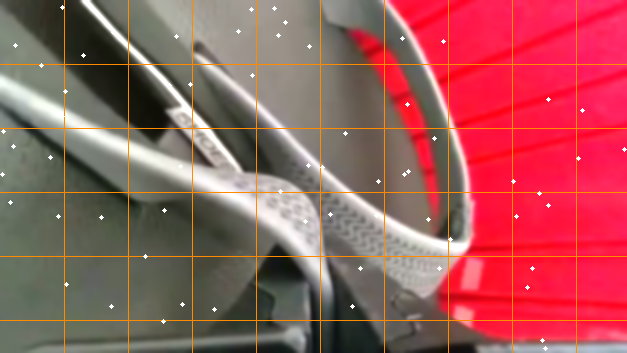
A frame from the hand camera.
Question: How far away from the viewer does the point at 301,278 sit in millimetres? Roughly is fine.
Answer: 78

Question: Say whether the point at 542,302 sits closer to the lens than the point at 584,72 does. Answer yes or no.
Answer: No.

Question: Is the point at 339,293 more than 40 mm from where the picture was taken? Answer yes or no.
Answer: Yes.

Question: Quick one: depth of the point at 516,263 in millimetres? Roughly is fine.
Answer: 242

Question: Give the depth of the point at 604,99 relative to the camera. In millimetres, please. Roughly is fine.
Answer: 188

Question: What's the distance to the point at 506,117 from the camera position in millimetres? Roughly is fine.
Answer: 213

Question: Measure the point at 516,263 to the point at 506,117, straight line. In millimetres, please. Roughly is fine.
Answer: 83

